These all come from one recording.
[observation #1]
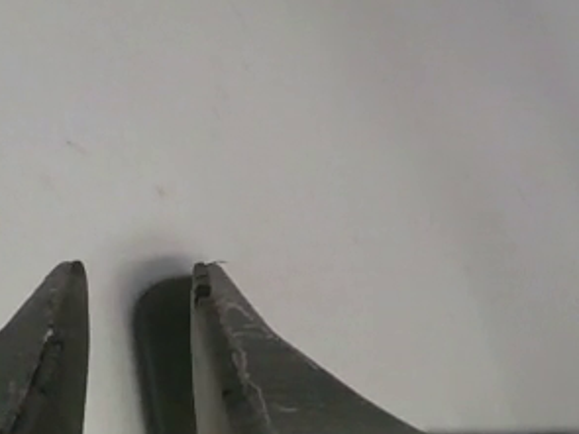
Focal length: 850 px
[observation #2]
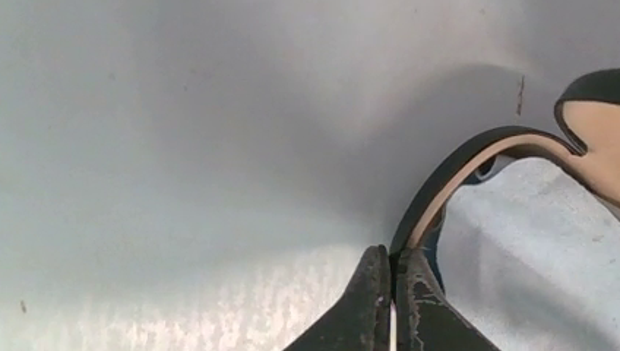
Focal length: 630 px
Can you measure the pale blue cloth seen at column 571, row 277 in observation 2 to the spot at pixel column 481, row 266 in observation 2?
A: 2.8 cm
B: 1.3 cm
A
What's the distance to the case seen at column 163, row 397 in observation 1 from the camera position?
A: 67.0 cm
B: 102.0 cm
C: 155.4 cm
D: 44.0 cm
D
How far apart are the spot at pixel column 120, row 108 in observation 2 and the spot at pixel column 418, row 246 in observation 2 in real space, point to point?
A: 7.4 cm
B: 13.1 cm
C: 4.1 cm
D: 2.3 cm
A
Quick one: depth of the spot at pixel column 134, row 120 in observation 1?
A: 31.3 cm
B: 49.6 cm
B
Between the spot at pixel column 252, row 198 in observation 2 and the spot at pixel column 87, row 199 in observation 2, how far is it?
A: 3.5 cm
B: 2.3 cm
A
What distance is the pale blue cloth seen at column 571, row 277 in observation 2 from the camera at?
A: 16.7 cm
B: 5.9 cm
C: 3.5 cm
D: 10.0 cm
A
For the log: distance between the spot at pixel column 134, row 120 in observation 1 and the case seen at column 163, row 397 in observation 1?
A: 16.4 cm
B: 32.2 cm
A
